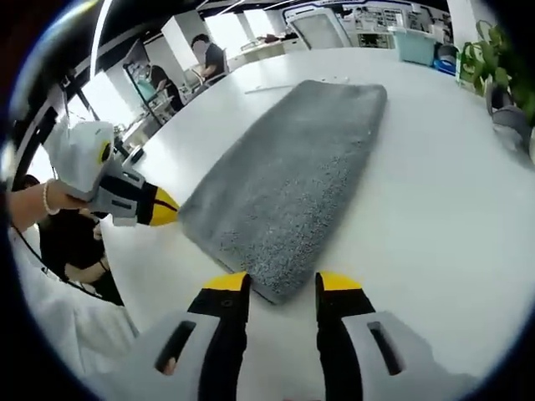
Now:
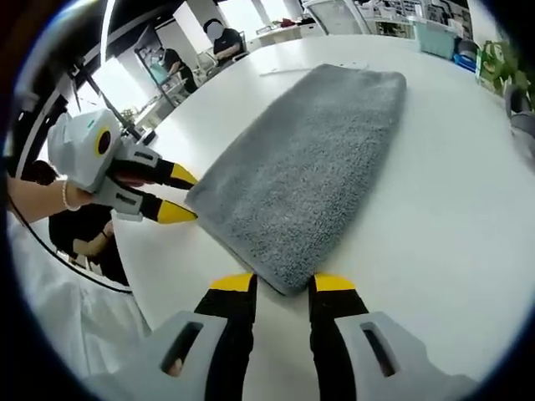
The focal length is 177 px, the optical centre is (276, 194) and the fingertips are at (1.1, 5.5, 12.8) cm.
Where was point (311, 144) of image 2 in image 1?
[293, 159]
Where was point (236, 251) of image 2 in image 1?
[225, 263]
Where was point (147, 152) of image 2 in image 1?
[133, 173]
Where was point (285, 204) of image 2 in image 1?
[269, 217]
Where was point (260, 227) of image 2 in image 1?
[247, 241]
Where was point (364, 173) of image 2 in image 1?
[343, 185]
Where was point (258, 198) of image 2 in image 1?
[244, 213]
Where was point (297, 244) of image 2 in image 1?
[282, 256]
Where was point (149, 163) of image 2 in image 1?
[135, 184]
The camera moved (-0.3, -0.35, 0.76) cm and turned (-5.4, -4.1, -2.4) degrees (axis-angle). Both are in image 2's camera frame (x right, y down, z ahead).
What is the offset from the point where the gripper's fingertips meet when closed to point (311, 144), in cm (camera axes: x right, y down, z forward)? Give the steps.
In image 1: (293, 159)
Lens distortion: small
Without the rotation = (293, 159) rotated by (5.4, 4.1, 2.4) degrees = (308, 142)
Disparity in x = 308 - 311 = -3 px, too small to triangulate
Estimated depth ≈ 17.2 cm
Right of the camera ≈ 3.5 cm
Down from the camera ≈ -5.1 cm
Offset = (right, down, depth) - fingertips = (3.5, -5.1, 17.2) - (1.1, 5.5, 12.8) = (2.4, -10.6, 4.4) cm
Between the fingers? no
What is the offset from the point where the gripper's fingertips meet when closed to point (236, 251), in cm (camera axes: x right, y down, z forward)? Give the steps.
In image 1: (225, 263)
Lens distortion: small
Without the rotation = (225, 263) rotated by (5.4, 4.1, 2.4) degrees = (237, 242)
Disparity in y = 242 - 251 = -9 px, too small to triangulate
Estimated depth ≈ 14.6 cm
Right of the camera ≈ -3.5 cm
Down from the camera ≈ 4.9 cm
Offset = (right, down, depth) - fingertips = (-3.5, 4.9, 14.6) - (1.1, 5.5, 12.8) = (-4.6, -0.6, 1.8) cm
Between the fingers? no
